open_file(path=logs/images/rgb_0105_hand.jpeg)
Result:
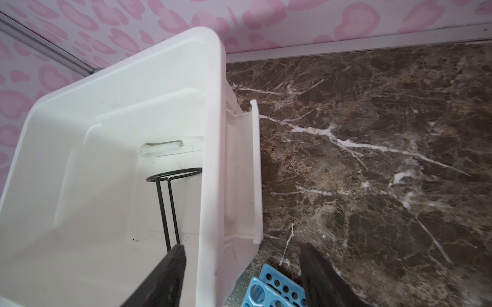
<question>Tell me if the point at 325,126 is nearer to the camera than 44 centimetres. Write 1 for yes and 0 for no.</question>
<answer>1</answer>
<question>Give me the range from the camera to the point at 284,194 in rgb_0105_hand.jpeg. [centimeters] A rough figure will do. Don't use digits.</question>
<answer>Twenty-seven centimetres</answer>
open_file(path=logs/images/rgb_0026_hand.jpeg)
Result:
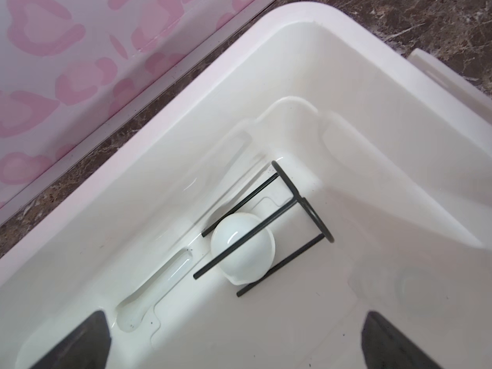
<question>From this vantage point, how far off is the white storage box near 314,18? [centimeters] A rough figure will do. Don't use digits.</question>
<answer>Fifteen centimetres</answer>
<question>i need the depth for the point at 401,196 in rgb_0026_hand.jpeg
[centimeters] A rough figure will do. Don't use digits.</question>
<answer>Twenty centimetres</answer>
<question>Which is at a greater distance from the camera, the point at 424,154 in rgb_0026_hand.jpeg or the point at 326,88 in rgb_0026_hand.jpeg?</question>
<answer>The point at 326,88 in rgb_0026_hand.jpeg</answer>
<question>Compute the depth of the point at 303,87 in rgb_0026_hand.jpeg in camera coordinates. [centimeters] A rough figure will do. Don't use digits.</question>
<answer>Nineteen centimetres</answer>
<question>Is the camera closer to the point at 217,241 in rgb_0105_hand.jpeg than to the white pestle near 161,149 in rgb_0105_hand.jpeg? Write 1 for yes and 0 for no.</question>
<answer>1</answer>
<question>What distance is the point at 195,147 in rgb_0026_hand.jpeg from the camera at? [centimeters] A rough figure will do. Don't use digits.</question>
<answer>Seventeen centimetres</answer>
